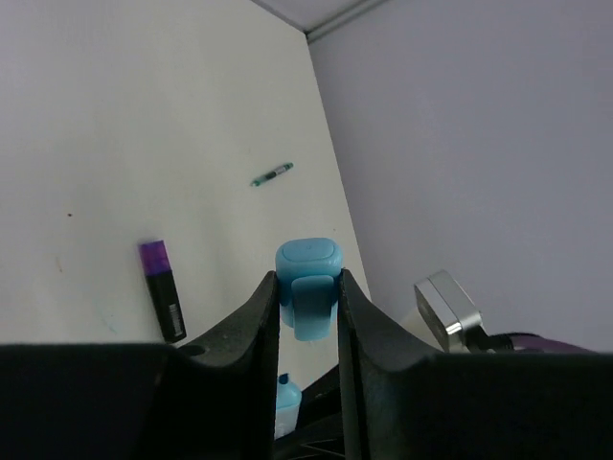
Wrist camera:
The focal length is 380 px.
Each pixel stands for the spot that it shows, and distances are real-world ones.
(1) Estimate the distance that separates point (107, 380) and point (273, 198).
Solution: Approximately 559 mm.
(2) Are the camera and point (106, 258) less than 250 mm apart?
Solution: No
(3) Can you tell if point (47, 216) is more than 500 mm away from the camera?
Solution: No
